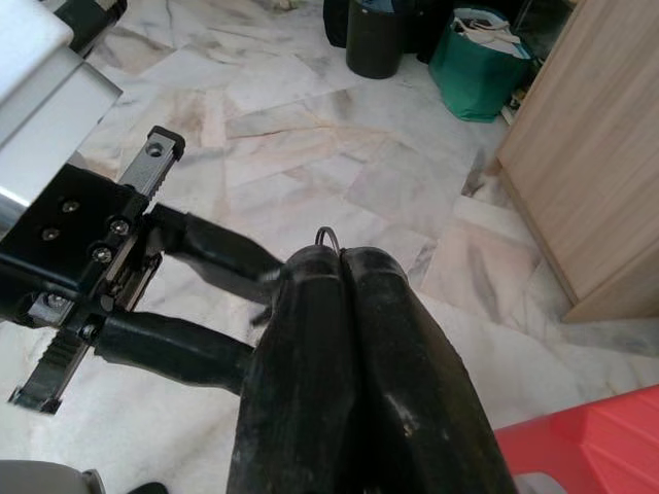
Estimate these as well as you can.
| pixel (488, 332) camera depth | 103.7 centimeters |
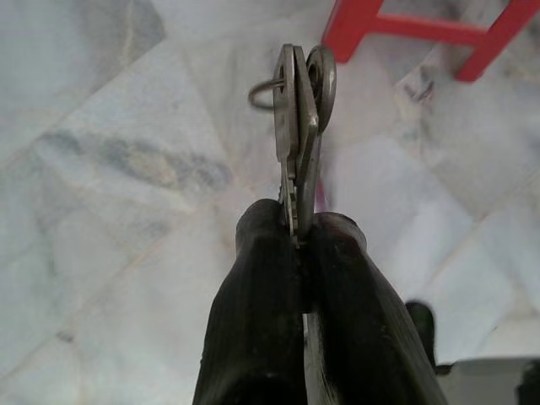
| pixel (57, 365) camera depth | 61.3 centimeters |
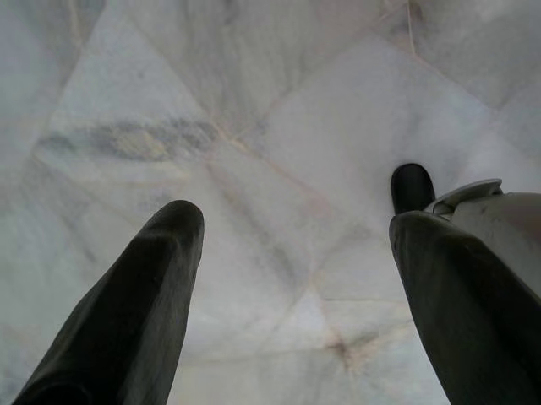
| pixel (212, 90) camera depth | 64.4 centimeters |
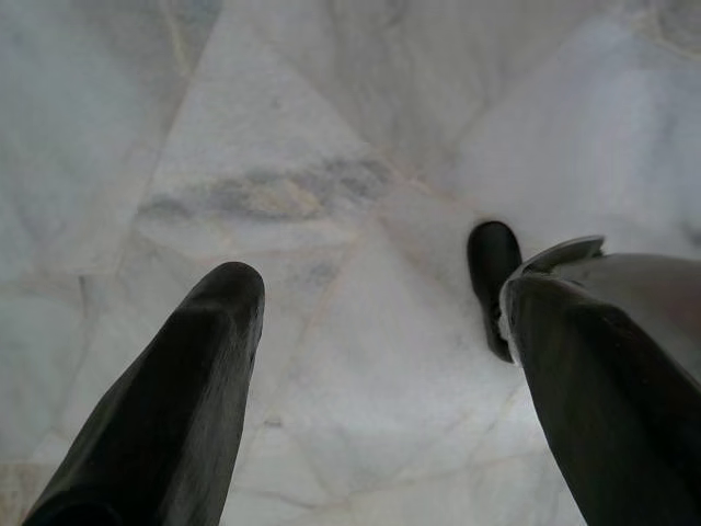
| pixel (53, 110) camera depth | 70.2 centimeters |
